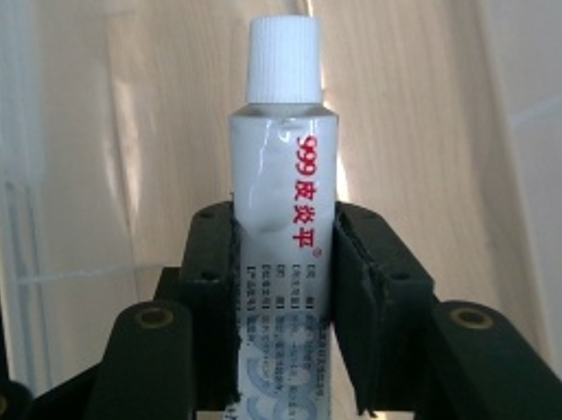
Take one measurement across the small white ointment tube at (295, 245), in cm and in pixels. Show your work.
True size ~ 1.8 cm
Opposite edges: (239, 244), (331, 246)
Apparent size = sqrt((331 - 239)**2 + (246 - 244)**2) = 92 px
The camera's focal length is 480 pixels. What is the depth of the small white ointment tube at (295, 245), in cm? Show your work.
Distance = focal length * true size / apparent size = 480 * 1.8 / 92 = 9.4 cm
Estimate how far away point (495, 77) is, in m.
0.22
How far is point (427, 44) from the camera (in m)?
0.22
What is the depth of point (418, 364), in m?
0.07
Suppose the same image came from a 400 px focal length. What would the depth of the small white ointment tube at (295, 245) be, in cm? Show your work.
Distance = focal length * true size / apparent size = 400 * 1.8 / 92 = 7.8 cm
